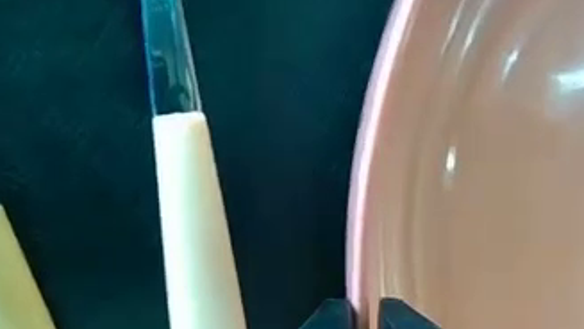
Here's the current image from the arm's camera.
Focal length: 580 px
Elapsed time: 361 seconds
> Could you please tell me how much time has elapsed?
361 seconds
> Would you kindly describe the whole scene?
A glossy, pinkish dish with a curved rim fills the right side of the view, and a utensil with a cream-coloured handle and a shiny upper part lies to its left on a dark surface. Part of a pale yellow object shows at the lower left edge. Dark tips, probably the gripper's, poke in at the bottom beside the dish's rim.
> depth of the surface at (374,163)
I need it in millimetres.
122 mm.
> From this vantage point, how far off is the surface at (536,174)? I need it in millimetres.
140 mm.
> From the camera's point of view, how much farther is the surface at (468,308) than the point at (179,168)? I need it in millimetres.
20 mm.
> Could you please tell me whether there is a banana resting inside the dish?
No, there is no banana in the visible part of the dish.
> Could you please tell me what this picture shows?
It shows a close-up of a utensil with a pale handle lying on a dark surface beside a glossy pinkish dish, with part of a yellowish object at the left edge.
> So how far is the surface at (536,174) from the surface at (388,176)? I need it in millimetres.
42 mm.
